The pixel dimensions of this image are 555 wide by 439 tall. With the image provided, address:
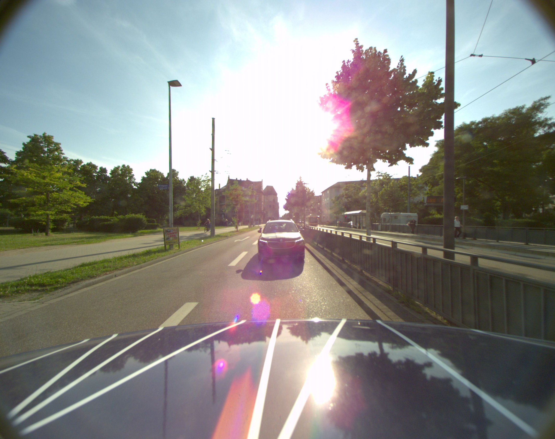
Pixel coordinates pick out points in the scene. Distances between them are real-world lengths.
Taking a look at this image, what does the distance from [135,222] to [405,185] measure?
46.2 meters

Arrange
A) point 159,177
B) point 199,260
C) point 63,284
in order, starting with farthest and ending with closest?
point 159,177, point 199,260, point 63,284

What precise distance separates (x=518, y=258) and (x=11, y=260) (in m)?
21.5

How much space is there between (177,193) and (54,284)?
45144 millimetres

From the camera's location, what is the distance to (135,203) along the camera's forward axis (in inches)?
1449

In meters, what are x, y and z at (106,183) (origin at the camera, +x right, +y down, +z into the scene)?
(-29.89, -6.66, 33.86)

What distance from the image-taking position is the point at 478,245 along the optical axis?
35.7 feet

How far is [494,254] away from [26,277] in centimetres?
1870

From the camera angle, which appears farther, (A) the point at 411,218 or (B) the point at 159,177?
(B) the point at 159,177

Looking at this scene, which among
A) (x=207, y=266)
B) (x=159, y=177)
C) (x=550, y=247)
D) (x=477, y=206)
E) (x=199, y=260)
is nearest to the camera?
(x=207, y=266)

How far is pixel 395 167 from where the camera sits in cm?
534

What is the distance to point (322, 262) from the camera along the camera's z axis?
23.0ft

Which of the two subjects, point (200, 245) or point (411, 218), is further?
point (411, 218)

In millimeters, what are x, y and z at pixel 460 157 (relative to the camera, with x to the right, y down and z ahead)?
(18818, -6618, 20146)

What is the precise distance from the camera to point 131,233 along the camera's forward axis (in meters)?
19.7

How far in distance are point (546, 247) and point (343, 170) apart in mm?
13074

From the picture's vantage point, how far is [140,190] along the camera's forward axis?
37.6 meters

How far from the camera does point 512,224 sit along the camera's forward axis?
1886 centimetres

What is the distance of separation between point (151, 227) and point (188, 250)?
77.7 feet

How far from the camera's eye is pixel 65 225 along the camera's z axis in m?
23.3

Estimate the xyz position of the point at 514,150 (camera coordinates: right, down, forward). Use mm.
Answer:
(23213, -7014, 19144)

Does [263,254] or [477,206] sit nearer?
[263,254]

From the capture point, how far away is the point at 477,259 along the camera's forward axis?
8752 mm
